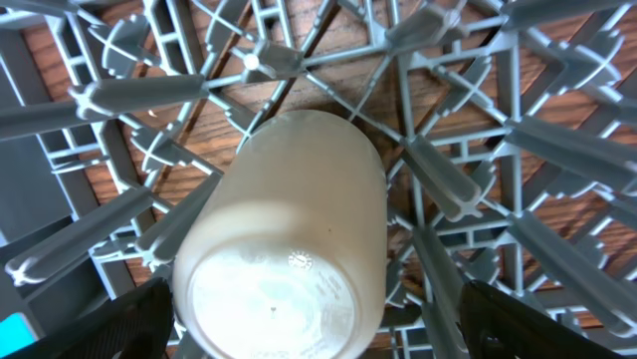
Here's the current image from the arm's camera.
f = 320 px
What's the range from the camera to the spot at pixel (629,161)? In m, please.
0.093 meters
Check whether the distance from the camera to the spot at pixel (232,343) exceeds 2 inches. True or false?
true
